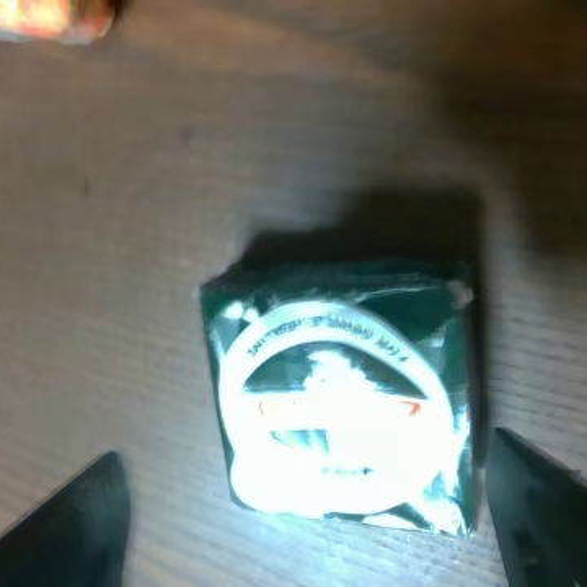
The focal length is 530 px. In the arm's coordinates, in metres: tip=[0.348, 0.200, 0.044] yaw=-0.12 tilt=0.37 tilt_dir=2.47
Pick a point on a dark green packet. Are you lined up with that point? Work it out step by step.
Dark green packet: at (343, 351)
Spot straight below the gripper: (328, 416)
Error right in the image ~ 0.002 m
Error up in the image ~ 0.015 m
Image right, in the arm's axes = (cos(yaw), sin(yaw)) = (cos(-0.12), sin(-0.12)) = (0.993, -0.120)
Image up, in the arm's axes = (-sin(yaw), cos(yaw)) = (0.120, 0.993)
Move = error right * image right + error up * image up = 0.002 * (0.993, -0.120) + 0.015 * (0.120, 0.993) = (0.004, 0.015) m
Target = tip + move = (0.348, 0.200) + (0.004, 0.015) = (0.352, 0.215) m
Distance to move = sqrt(0.004**2 + 0.015**2) = 0.016 m
Lined up (within 0.02 m)? 0.016 < 0.02, so yes
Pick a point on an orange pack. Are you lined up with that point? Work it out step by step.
Orange pack: at (52, 23)
Spot straight below the gripper: (328, 416)
Error right in the image ~ -0.067 m
Error up in the image ~ 0.087 m
Image right, in the arm's axes = (cos(yaw), sin(yaw)) = (cos(-0.12), sin(-0.12)) = (0.993, -0.120)
Image up, in the arm's axes = (-sin(yaw), cos(yaw)) = (0.120, 0.993)
Move = error right * image right + error up * image up = -0.067 * (0.993, -0.120) + 0.087 * (0.120, 0.993) = (-0.056, 0.094) m
Target = tip + move = (0.348, 0.200) + (-0.056, 0.094) = (0.292, 0.294) m
Distance to move = sqrt((-0.056)**2 + 0.094**2) = 0.109 m
Lined up (within 0.02 m)? 0.109 >= 0.02, so no
